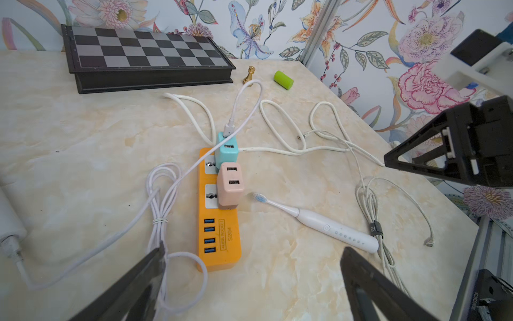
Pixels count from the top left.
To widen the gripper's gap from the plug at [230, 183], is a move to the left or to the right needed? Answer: right
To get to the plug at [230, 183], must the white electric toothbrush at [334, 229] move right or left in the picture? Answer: left
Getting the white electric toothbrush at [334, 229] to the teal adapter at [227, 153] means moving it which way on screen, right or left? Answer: left
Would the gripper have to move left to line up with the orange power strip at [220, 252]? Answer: Yes
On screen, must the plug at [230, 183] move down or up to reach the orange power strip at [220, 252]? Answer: down
